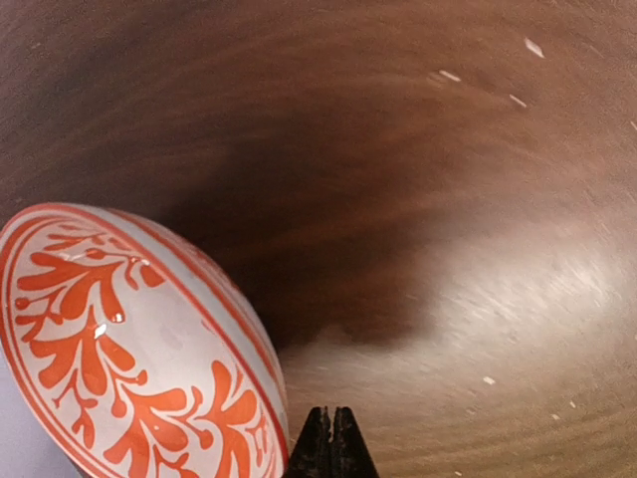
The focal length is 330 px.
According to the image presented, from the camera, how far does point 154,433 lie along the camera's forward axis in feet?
0.347

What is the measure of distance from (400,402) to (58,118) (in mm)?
206

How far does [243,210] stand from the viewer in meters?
0.116

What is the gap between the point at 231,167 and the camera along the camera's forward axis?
11.3cm

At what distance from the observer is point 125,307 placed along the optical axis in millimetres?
113

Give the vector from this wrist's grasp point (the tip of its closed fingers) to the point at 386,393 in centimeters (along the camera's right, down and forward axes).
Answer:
(2.3, 0.6, 3.4)

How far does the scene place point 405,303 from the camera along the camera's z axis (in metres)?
0.116

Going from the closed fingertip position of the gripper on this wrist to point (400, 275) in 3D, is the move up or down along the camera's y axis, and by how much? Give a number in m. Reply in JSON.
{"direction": "up", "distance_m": 0.044}

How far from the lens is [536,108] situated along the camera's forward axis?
0.092 meters

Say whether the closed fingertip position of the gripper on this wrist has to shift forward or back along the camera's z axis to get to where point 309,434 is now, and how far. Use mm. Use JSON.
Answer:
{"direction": "back", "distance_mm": 17}

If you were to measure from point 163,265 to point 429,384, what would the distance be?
4.22 inches

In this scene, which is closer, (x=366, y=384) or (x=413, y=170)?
(x=413, y=170)

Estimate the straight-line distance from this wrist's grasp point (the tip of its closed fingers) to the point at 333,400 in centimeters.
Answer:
4.0

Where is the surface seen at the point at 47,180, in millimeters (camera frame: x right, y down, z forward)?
(-143, -35, 128)

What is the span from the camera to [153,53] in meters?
0.105

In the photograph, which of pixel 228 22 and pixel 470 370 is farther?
pixel 470 370

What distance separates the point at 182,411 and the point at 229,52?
13.5 cm

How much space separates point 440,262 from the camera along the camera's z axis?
0.362ft

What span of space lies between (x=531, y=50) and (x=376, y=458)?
18.2 cm

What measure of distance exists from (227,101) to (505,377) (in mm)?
151

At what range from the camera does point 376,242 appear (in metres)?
0.112

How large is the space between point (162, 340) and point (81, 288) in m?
0.039

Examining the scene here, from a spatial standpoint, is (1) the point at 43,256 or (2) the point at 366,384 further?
(2) the point at 366,384

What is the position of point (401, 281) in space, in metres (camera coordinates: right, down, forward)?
(0.026, 0.011, 0.114)

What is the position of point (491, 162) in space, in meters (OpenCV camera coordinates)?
(0.054, -0.028, 0.099)
